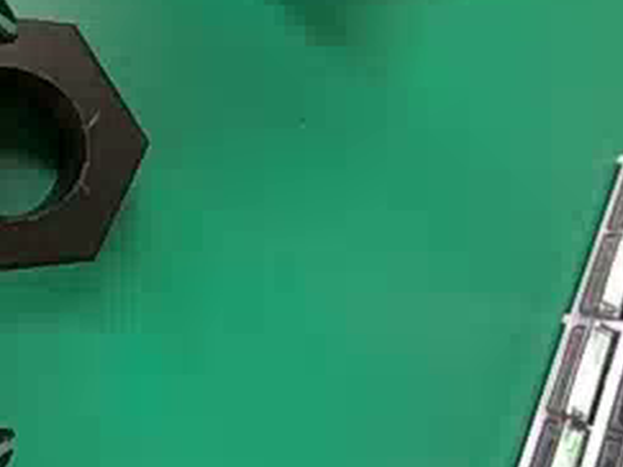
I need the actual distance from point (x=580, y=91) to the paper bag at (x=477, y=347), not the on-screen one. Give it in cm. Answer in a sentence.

I can't find the paper bag in this picture.

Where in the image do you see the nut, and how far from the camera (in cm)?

(x=106, y=175), 19.9 cm

